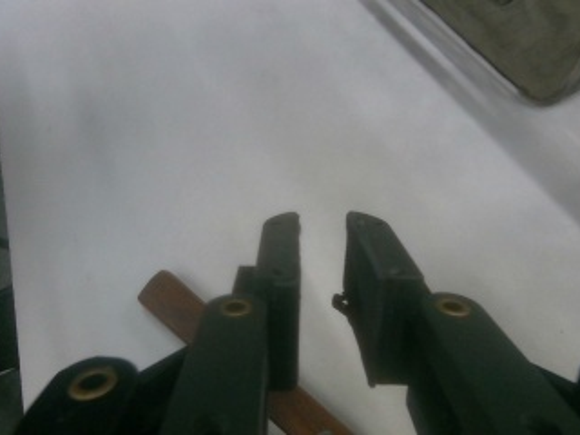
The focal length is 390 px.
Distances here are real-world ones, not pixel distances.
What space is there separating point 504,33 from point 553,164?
0.199 feet

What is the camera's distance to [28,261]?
0.182 m

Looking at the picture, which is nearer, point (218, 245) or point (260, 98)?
point (218, 245)

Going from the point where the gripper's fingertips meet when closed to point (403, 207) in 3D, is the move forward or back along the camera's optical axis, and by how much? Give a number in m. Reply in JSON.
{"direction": "forward", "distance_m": 0.052}

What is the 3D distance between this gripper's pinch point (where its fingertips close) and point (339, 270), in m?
0.048

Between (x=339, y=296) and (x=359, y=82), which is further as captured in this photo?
(x=359, y=82)

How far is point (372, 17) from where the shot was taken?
0.717 feet

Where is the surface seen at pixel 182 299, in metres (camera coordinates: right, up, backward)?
(-0.042, -0.032, -0.151)

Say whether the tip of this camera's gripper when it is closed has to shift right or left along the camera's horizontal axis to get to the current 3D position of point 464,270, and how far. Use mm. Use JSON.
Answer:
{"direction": "right", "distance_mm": 58}

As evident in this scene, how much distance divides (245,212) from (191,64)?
105 mm

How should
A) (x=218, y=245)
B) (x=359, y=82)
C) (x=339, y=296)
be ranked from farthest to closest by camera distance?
(x=359, y=82)
(x=218, y=245)
(x=339, y=296)

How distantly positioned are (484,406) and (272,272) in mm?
44

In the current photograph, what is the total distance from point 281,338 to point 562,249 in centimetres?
12.5

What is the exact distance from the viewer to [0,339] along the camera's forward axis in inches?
11.90

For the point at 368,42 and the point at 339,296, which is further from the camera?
the point at 368,42

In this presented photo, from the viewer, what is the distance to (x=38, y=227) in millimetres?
190

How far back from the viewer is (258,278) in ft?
0.260

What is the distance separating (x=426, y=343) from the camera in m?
0.067

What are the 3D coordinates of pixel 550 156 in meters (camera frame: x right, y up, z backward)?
(0.109, 0.025, -0.165)

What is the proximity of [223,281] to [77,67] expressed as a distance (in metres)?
0.174

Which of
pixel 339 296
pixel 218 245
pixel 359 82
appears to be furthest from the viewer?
pixel 359 82

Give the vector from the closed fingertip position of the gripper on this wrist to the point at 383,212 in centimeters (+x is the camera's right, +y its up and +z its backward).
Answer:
(3.1, 1.1, -5.3)

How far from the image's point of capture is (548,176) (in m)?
0.161

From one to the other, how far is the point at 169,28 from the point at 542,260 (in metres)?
0.235

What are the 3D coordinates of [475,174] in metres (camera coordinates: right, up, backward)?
(0.078, 0.018, -0.167)

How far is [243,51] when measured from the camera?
222 millimetres

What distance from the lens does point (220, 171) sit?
18.8 cm
